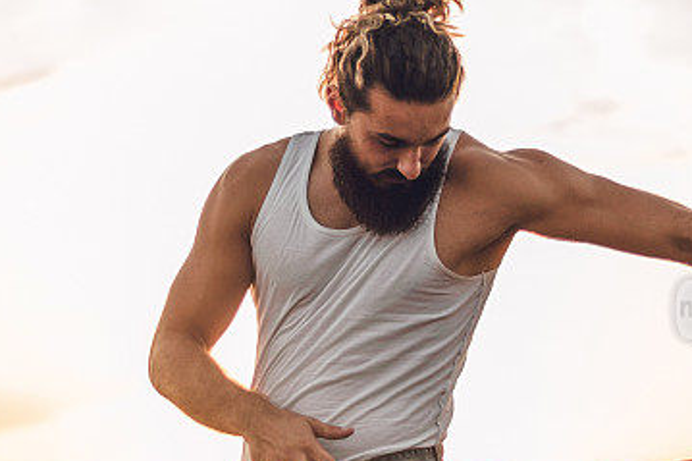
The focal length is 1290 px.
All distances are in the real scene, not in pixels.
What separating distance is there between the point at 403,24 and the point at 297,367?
2.84ft

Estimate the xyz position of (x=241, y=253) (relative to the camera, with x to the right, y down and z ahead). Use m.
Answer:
(-0.27, 0.06, 3.32)

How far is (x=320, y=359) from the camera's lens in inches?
122

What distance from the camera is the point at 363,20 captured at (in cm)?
329

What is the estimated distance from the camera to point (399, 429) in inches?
118

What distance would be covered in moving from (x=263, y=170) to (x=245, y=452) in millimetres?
724

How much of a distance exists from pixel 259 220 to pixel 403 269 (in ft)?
1.35

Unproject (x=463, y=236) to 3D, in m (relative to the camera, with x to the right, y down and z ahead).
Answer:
(0.28, 0.01, 3.07)

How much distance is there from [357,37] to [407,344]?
0.76 m

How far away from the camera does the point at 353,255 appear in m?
3.12

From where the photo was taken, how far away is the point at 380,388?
3058 millimetres

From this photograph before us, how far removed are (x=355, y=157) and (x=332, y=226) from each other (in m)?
0.18

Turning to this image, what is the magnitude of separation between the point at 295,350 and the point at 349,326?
0.17 metres

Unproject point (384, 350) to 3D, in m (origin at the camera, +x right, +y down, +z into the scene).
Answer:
(0.09, 0.29, 3.07)

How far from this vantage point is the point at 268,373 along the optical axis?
3242 mm

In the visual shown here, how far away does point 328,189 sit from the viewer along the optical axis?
3.21 metres

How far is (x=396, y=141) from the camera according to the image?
3.07m

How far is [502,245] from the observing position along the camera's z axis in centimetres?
318
